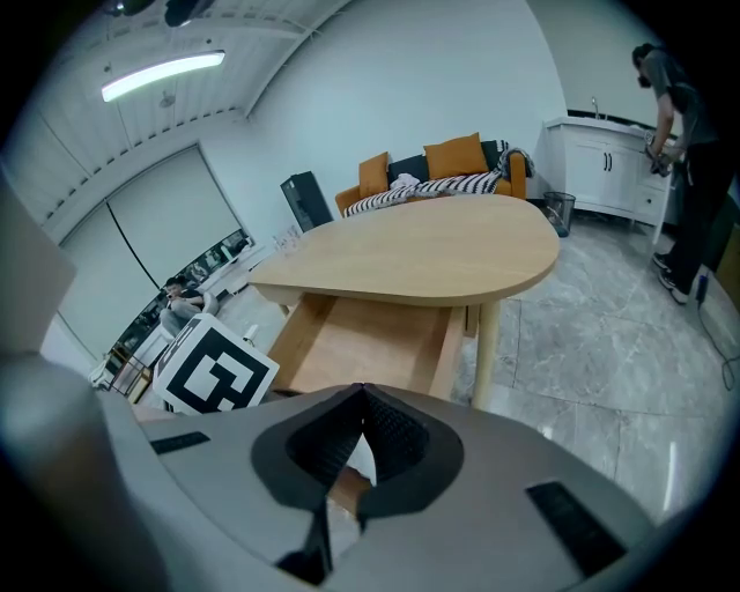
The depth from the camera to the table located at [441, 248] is 0.8 feet.
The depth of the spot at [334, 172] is 6.9 feet.
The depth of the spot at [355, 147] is 5.7 feet.
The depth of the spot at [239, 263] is 8.1 feet.
